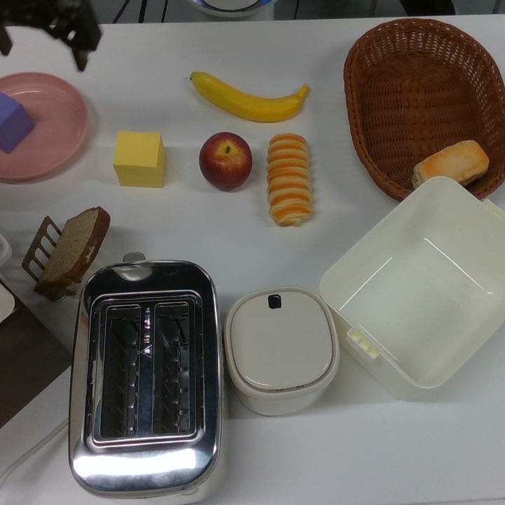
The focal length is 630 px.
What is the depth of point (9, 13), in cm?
65.5
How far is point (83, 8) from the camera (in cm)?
65.6
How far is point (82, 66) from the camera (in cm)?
73.3
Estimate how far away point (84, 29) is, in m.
0.666
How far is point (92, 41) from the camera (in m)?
0.685
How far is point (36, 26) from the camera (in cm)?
66.8
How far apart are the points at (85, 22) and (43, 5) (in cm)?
4.3
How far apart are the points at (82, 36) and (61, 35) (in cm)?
2.4
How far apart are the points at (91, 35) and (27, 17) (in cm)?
6.7
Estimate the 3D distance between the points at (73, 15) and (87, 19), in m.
0.025
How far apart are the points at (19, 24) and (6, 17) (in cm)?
2.1
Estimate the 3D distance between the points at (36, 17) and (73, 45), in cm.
4.9
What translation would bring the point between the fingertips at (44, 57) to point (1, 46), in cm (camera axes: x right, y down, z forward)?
-4.2, -0.7, -1.9
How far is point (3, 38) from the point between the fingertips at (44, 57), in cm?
4.7
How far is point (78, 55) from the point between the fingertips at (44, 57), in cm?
5.6
